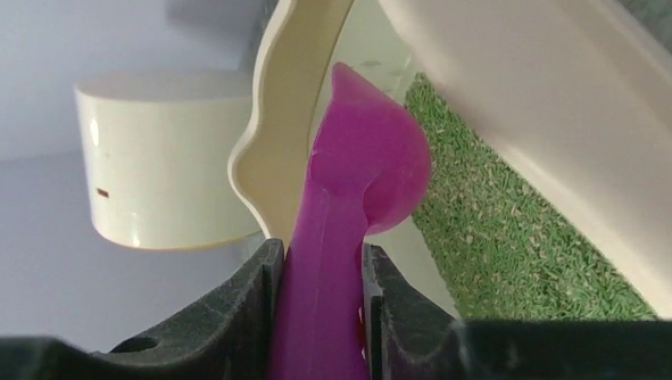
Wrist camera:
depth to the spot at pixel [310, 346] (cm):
11
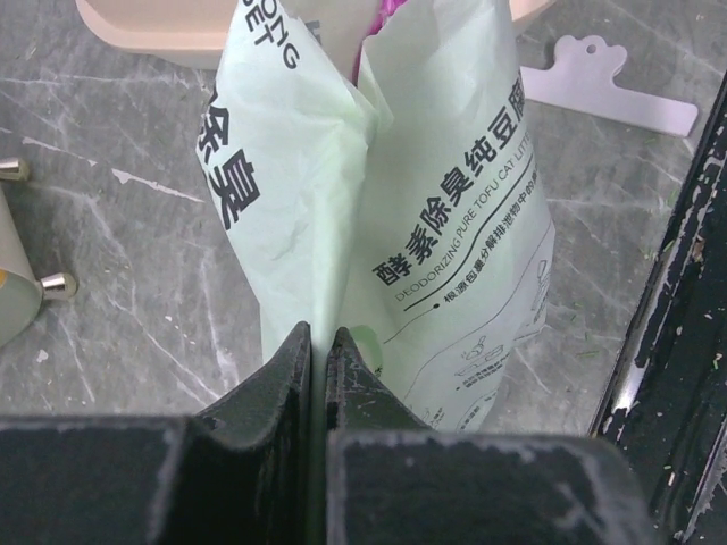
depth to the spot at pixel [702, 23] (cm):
33
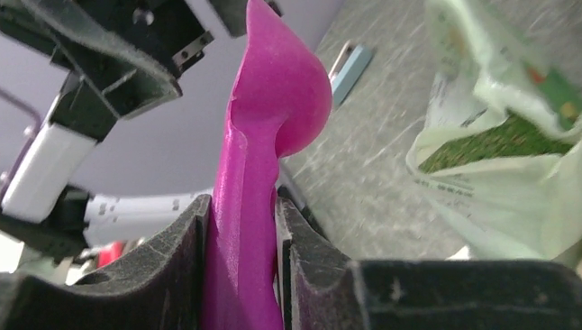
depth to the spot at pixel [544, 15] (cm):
44
